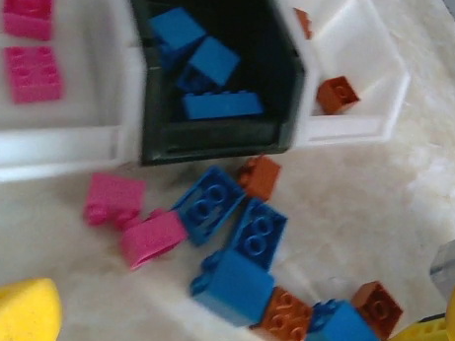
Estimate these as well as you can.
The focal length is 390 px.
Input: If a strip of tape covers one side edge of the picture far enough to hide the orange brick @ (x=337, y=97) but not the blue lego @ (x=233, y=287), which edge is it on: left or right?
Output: right
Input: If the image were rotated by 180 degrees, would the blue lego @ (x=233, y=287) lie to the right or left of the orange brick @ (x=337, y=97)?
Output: right
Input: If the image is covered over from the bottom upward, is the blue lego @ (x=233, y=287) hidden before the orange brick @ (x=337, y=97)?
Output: yes
